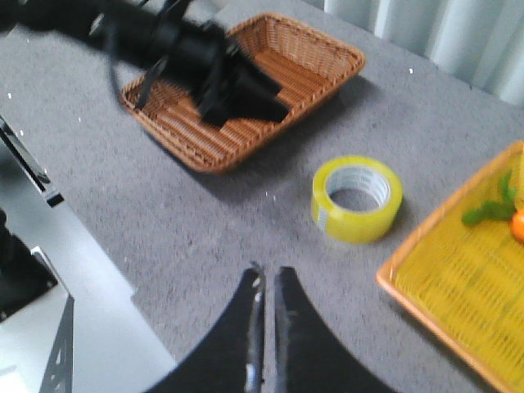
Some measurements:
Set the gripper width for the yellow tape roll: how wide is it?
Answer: The yellow tape roll is approximately 0.106 m in width.
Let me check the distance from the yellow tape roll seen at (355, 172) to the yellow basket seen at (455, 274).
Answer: The distance from the yellow tape roll seen at (355, 172) to the yellow basket seen at (455, 274) is 0.173 m.
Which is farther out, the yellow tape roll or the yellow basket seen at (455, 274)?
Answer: Between the yellow tape roll and the yellow basket seen at (455, 274), the object deeper in the scene is the yellow tape roll.
